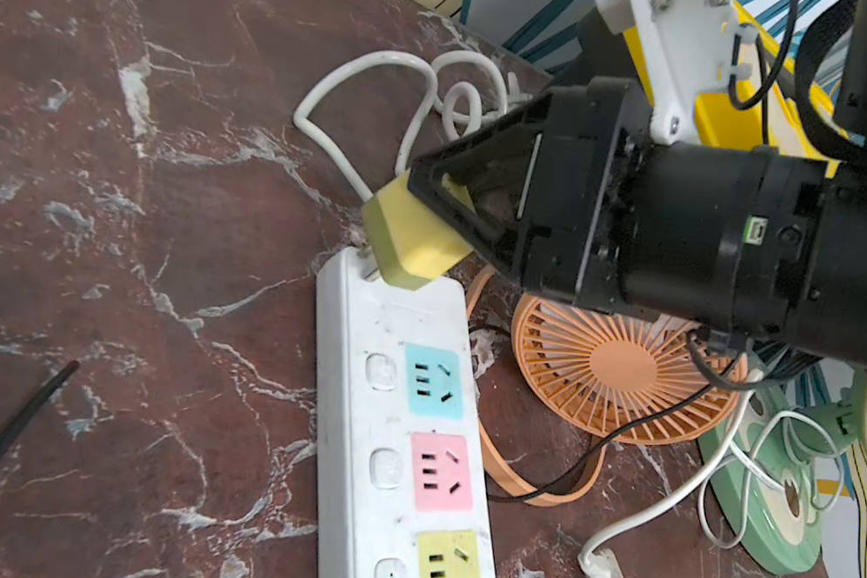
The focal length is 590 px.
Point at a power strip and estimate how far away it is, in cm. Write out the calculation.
Pixel: (404, 512)
Opposite edges: (319, 557), (490, 540)
Apparent span = sqrt((490 - 319)**2 + (557 - 540)**2) = 172 px
Actual span ~ 7.9 cm
Distance from the camera = focal length * actual span / apparent span = 590 * 7.9 / 172 = 27.1 cm
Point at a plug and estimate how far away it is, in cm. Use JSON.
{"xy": [596, 563], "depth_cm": 33.5}
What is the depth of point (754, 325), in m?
0.183
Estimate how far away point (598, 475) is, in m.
0.411
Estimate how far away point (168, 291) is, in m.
0.247
